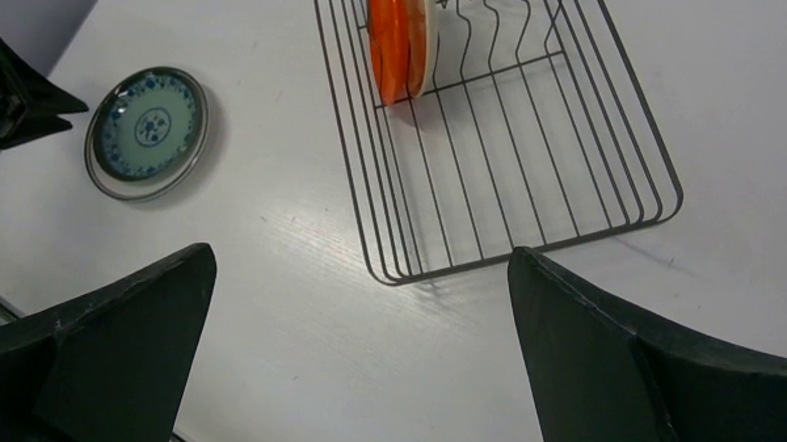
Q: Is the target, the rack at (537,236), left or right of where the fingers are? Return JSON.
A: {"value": "right"}
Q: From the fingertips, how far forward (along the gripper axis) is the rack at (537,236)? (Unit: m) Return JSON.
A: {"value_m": 0.209}
